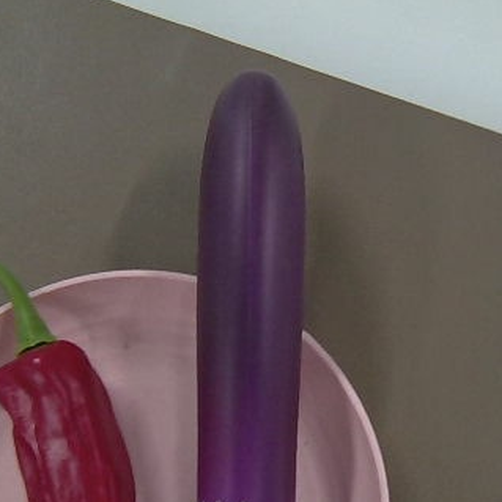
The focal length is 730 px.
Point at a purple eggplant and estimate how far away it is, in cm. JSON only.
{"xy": [251, 232], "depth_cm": 26.3}
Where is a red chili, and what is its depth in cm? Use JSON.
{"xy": [66, 433], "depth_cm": 26.9}
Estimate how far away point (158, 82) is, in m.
0.36
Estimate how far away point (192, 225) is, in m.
0.34
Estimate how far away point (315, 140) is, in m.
0.36
